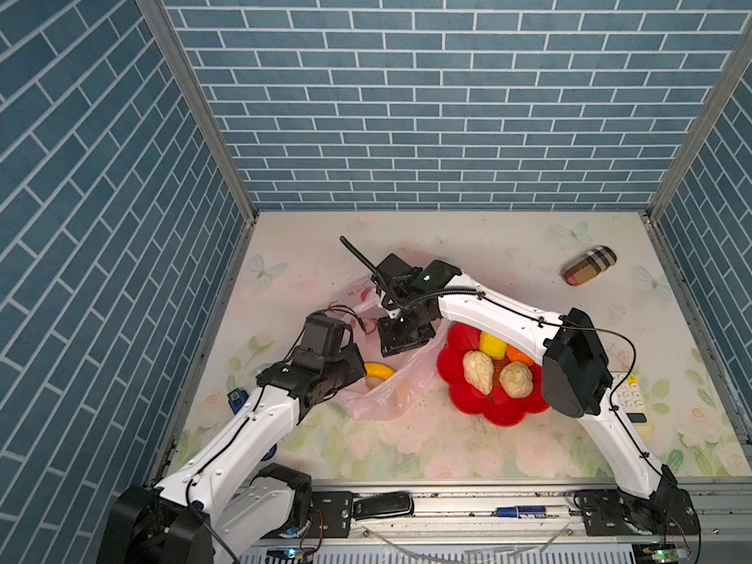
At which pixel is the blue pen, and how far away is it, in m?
(535, 511), 0.746 m
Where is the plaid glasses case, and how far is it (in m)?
(599, 258), 1.092 m
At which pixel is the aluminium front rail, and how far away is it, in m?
(363, 538), 0.734 m
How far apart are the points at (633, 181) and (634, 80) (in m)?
0.316
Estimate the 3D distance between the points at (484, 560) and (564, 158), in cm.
91.2
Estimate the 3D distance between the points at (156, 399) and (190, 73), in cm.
69.2
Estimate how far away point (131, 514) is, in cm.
40.4
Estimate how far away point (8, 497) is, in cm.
55.5
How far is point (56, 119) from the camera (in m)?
0.629
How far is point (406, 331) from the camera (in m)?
0.765
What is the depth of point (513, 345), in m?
0.593
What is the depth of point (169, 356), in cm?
89.7
